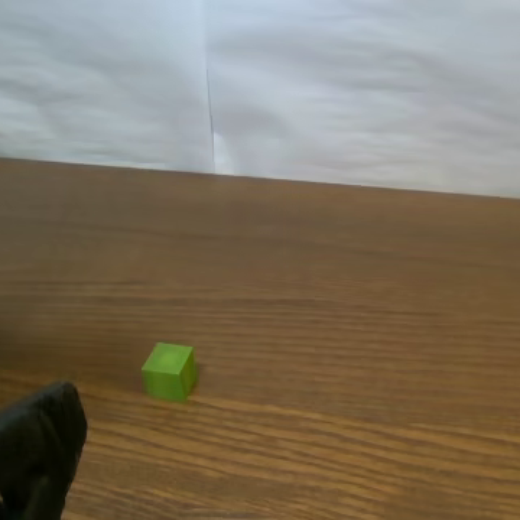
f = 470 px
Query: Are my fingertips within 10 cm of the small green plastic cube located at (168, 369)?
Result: No
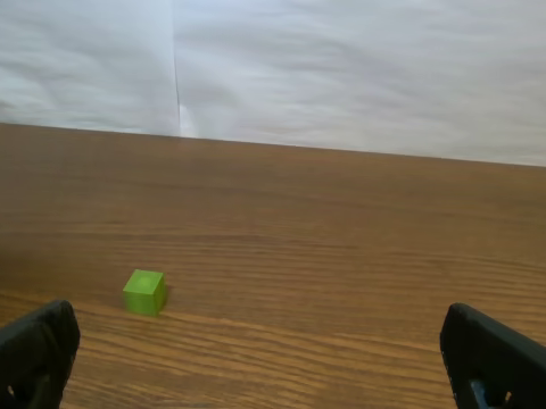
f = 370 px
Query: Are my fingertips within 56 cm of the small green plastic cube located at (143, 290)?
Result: Yes
